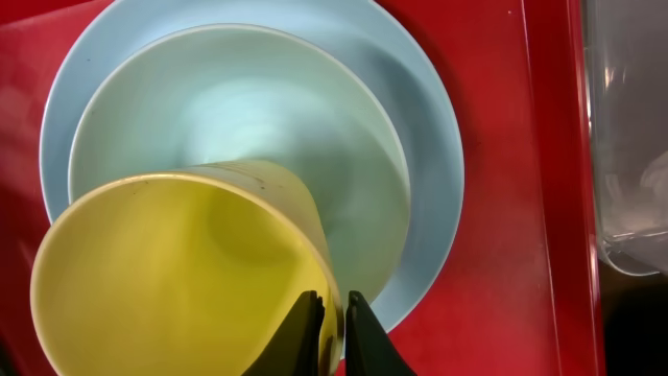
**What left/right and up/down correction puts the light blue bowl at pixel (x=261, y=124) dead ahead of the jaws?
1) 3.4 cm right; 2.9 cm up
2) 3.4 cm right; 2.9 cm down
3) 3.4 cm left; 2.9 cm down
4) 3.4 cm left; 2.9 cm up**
4)

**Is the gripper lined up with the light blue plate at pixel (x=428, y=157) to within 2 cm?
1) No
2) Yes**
1)

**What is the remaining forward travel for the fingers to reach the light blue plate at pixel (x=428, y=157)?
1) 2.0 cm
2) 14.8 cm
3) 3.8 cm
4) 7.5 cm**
4)

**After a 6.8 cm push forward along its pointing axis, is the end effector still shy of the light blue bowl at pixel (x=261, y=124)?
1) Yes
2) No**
1)

